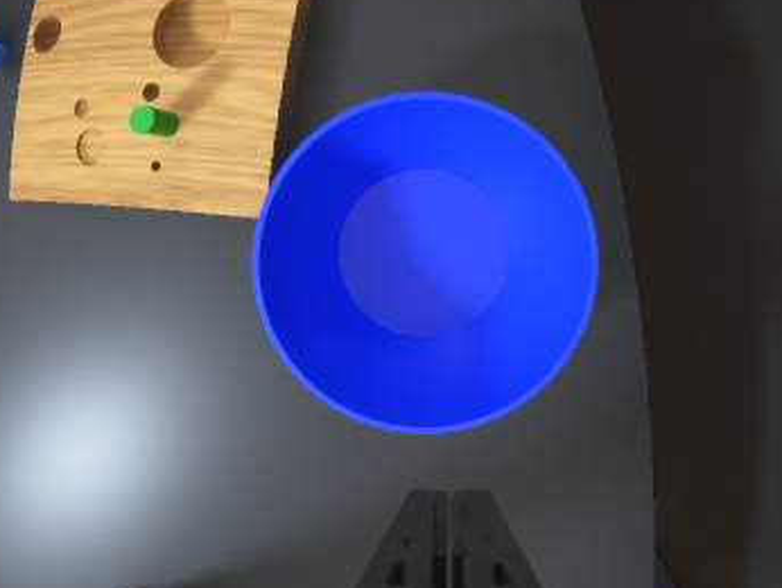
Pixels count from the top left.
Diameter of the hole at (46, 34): 3 cm
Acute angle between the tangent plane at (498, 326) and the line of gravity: 37 degrees
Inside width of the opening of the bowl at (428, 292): 17 cm
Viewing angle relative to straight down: 12 degrees
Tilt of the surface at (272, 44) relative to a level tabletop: 0 degrees
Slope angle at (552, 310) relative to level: 65 degrees
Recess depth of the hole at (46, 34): 2 cm
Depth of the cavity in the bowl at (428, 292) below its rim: 6 cm
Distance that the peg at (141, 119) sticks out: 3 cm
